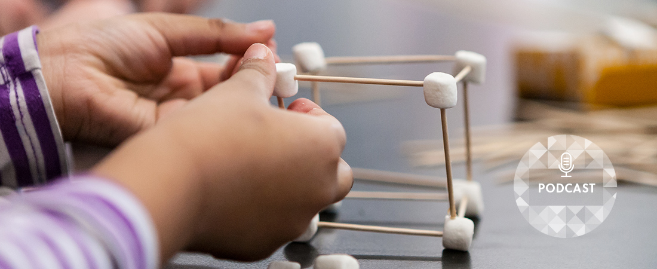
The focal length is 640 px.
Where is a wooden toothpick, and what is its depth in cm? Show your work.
Pixel: (389, 59)
Edges: (326, 60), (454, 58)
Size in the image = sqrt((454 - 326)^2 + (60 - 58)^2) = 128 px
True size ≈ 5.2 cm
Depth = focal length * true size / size in the image = 640 * 5.2 / 128 = 26.0 cm
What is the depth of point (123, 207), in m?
0.15
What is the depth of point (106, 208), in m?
0.15
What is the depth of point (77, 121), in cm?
26.4
